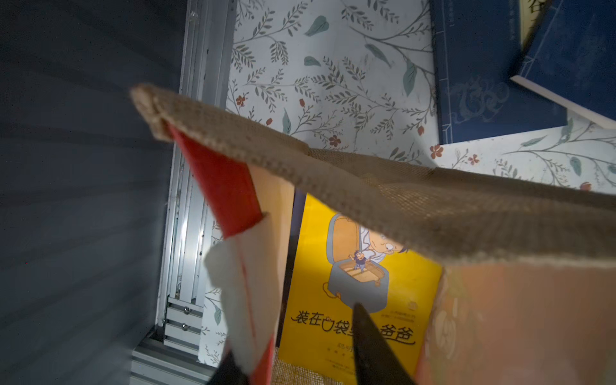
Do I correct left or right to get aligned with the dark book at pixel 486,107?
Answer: Right
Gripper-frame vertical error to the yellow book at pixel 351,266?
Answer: Down: 3.2 inches
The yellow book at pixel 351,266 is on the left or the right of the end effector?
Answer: Right
